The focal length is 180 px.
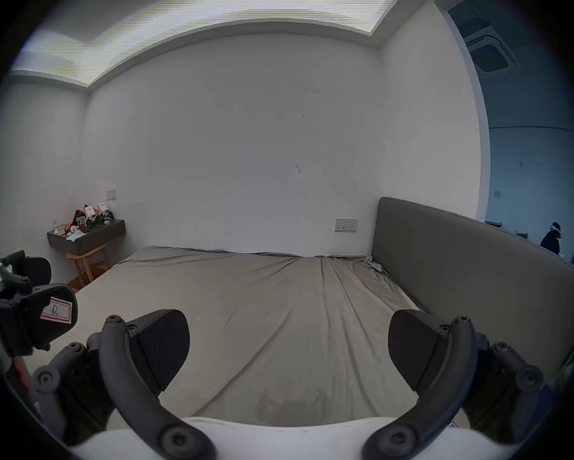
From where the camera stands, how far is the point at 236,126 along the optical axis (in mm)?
1126

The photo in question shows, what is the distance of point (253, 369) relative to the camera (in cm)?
46.7

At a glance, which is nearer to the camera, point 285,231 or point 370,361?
point 370,361

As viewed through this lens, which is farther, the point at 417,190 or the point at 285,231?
the point at 285,231

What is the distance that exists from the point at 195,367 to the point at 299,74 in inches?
69.49

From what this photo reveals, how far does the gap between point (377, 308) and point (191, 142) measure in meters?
1.623

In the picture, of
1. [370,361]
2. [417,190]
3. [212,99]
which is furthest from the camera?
[212,99]

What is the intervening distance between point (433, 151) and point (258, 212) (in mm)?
1215

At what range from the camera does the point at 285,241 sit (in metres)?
1.381

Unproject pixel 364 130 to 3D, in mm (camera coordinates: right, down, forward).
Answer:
(590, -752, 1150)

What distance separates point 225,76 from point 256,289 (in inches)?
60.54

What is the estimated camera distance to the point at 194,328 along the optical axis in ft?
1.977

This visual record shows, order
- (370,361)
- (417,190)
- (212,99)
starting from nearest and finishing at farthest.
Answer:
1. (370,361)
2. (417,190)
3. (212,99)

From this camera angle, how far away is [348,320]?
28.06 inches

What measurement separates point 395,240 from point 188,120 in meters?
1.738

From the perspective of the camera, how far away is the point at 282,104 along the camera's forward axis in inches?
42.88

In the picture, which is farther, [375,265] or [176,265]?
[375,265]

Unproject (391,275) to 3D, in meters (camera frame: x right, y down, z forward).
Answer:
(0.706, 0.307, 1.061)

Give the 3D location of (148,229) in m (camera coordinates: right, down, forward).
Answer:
(-1.250, -0.005, 1.307)

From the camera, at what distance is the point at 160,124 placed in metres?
1.065

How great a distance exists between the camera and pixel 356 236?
138.8cm

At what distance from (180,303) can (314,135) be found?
1329 mm

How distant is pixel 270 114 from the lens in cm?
111.1
